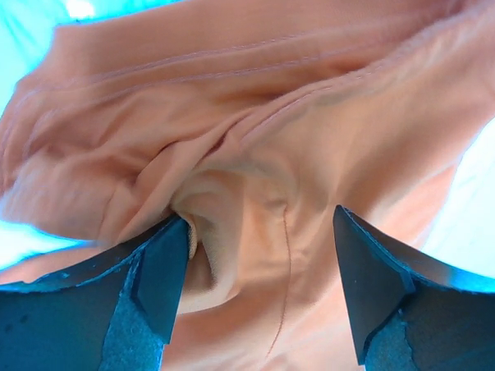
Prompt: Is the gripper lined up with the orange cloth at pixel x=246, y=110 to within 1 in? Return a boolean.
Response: false

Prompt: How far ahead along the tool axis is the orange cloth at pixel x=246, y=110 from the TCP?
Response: ~2.0 cm

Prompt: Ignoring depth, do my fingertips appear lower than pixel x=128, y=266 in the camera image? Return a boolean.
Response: false

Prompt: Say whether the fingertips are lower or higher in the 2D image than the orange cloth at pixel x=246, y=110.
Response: lower

